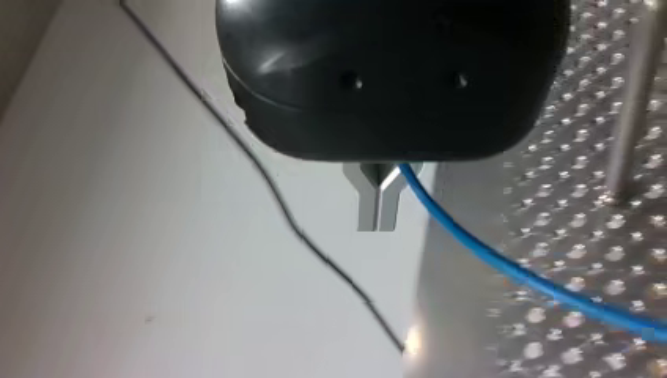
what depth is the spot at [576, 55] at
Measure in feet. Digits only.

1.1

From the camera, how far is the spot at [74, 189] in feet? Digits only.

5.2

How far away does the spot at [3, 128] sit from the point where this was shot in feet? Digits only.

6.4

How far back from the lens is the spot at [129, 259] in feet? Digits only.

4.5

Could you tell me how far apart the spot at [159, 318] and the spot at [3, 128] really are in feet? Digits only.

4.3

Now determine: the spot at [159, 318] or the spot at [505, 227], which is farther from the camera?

spot at [159, 318]

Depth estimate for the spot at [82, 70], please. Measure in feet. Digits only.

6.2

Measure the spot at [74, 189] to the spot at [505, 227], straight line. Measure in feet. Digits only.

5.3

